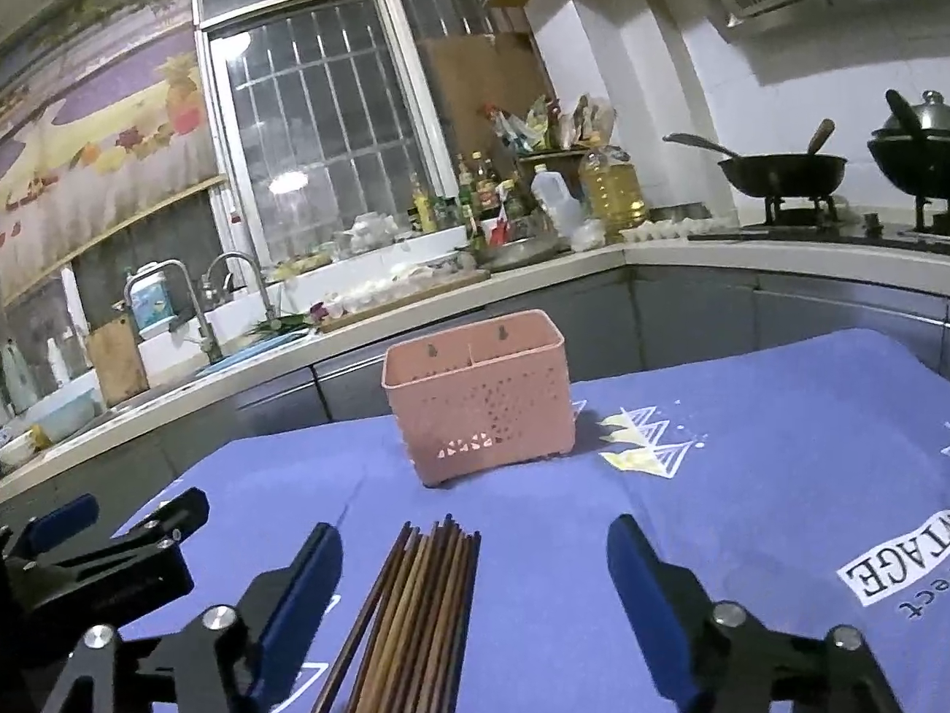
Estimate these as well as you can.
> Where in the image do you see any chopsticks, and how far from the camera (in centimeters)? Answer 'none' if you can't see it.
<404, 659>, 23.9 cm
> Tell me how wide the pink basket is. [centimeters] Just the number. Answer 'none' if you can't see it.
15.9
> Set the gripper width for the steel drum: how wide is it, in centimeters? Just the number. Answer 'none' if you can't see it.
none
